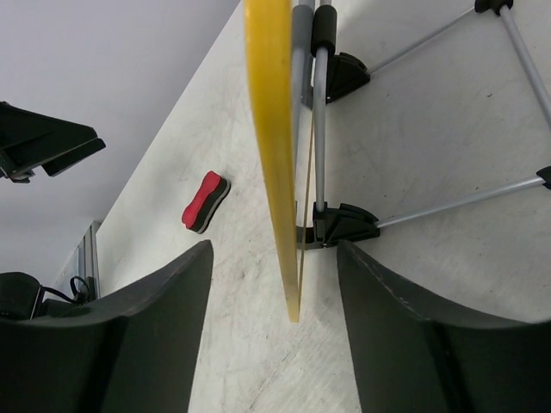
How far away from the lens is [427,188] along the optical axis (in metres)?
0.21

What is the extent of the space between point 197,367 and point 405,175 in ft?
0.78

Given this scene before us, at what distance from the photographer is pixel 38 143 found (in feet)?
1.07

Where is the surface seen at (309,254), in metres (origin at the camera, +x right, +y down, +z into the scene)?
(0.026, 0.033, 0.261)

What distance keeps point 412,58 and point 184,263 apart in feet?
0.81

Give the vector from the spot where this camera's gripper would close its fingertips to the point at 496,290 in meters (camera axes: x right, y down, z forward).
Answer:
(0.107, 0.020, 0.010)

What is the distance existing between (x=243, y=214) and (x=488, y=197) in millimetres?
225

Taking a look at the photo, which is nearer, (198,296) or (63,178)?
(198,296)

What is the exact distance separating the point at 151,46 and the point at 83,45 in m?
0.12

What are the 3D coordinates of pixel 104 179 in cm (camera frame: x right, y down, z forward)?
(-38.2, -7.1, 74.2)

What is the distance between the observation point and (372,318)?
0.319ft

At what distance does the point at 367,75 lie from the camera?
28.2 cm

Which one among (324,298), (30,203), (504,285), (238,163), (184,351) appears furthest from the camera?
(30,203)

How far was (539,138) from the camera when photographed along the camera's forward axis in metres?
0.17

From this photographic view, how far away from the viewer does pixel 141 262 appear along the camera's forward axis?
1.578 ft

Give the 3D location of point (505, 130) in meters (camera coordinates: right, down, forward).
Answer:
(0.129, -0.045, 0.187)

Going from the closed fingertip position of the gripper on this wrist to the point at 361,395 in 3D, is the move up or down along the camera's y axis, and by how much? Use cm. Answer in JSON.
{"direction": "down", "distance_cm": 4.4}

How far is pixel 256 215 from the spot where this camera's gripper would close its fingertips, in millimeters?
181

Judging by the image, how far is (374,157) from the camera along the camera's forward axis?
0.25 meters

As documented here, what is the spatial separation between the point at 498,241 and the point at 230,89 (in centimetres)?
44.0

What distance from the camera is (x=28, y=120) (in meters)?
0.32

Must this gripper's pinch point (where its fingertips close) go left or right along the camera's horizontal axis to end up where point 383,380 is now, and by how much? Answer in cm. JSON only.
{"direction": "right", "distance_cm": 2.9}

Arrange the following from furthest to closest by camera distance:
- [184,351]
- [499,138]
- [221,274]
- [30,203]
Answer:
1. [30,203]
2. [221,274]
3. [499,138]
4. [184,351]

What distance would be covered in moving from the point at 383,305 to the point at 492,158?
0.478ft

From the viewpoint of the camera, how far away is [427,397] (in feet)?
0.22

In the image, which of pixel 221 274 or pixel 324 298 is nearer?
pixel 324 298
